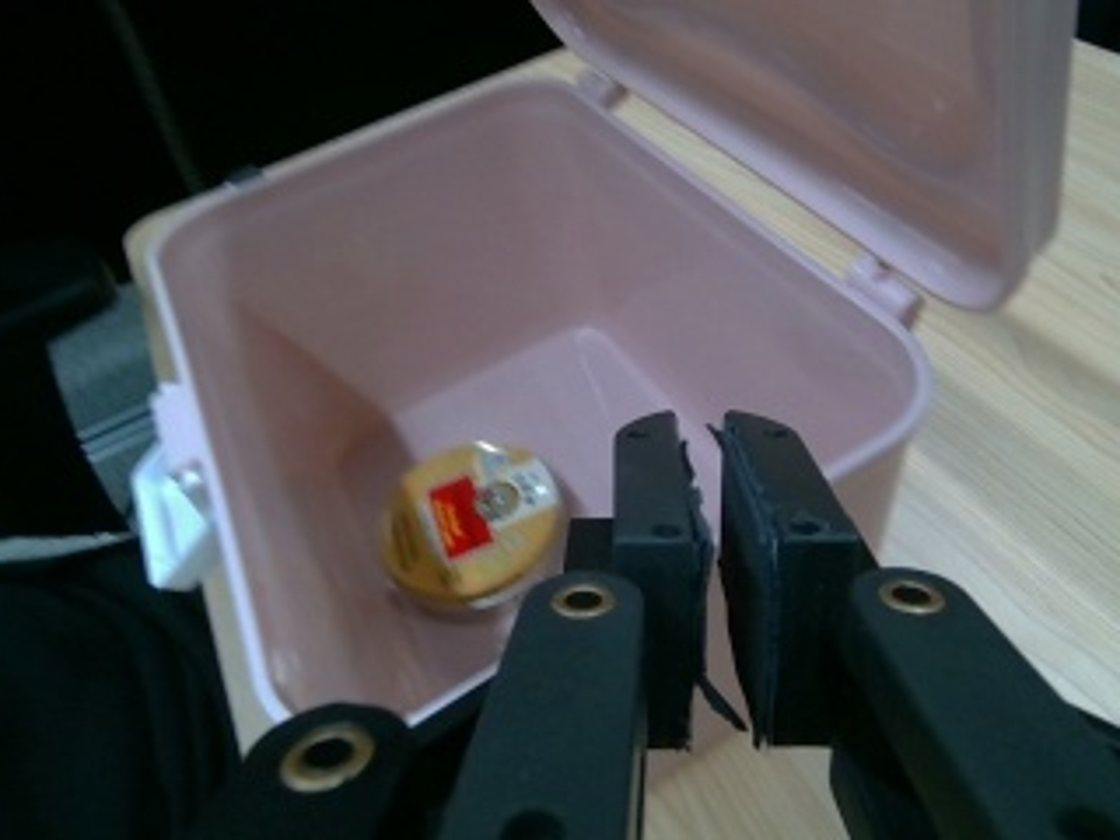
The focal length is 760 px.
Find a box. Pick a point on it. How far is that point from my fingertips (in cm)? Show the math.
Where the fingertips would meet: at (696, 463), depth ≈ 11.2 cm
Box: at (474, 278), depth ≈ 33.5 cm
Forward = object depth - fingertip depth = 33.5 - 11.2 = 22.3 cm
Right of the fingertips ≈ -8.0 cm
Down from the fingertips ≈ -6.9 cm
Distance = sqrt(forward^2 + right^2 + down^2) = sqrt(22.3^2 + (-8.0)^2 + (-6.9)^2) = 24.7 cm
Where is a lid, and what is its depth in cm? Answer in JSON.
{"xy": [880, 99], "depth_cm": 16.9}
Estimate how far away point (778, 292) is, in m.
0.224
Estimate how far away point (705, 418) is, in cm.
31.7
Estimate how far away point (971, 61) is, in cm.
14.1
